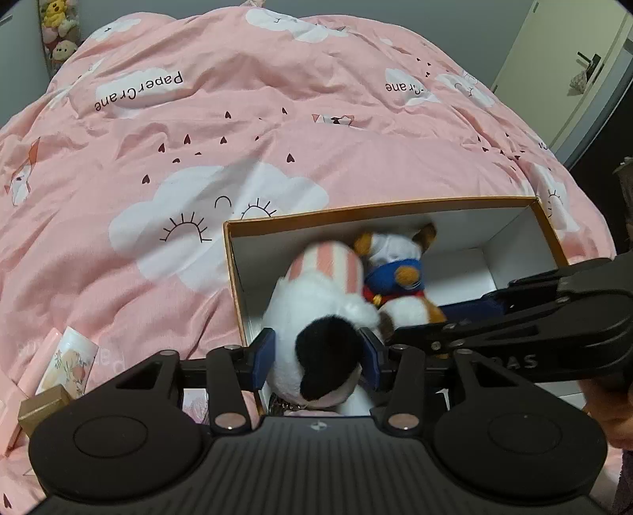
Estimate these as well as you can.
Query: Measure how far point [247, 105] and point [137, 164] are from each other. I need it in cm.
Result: roughly 21.5 centimetres
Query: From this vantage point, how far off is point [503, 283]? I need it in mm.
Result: roughly 312 millimetres
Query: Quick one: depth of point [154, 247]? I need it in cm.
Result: roughly 29.1 centimetres
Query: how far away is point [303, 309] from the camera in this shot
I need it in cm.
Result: roughly 15.8 centimetres
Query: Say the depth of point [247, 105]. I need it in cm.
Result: roughly 43.6 centimetres
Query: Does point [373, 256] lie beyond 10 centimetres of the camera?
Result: yes
